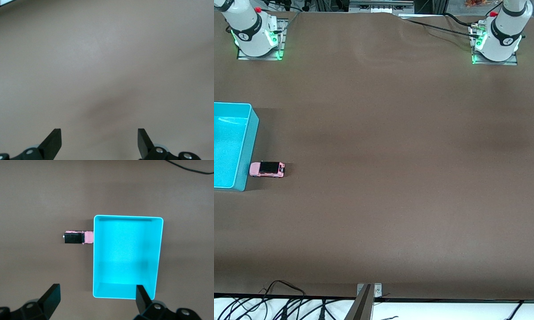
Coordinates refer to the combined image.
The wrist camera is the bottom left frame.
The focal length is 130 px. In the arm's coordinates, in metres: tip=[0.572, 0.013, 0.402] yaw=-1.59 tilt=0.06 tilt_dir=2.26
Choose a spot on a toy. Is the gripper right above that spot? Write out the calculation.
Toy: pixel (78, 238)
Where the gripper would land: (108, 239)
Gap right in the picture ≈ -0.121 m
Gap up in the picture ≈ 0.014 m
Picture right, in the arm's axes = (cos(yaw), sin(yaw)) = (cos(-1.59), sin(-1.59)) = (-0.019, -1.000)
Picture up, in the arm's axes = (-sin(yaw), cos(yaw)) = (1.000, -0.019)
Move = gap right × picture right + gap up × picture up = -0.121 × (-0.019, -1.000) + 0.014 × (1.000, -0.019) = (0.016, 0.121) m
New position = tip + move = (0.572, 0.013) + (0.016, 0.121) = (0.588, 0.134) m
Length of the move = √(0.016² + 0.121²) = 0.122 m
Lined up (within 0.02 m)? 0.122 ≥ 0.02, so no
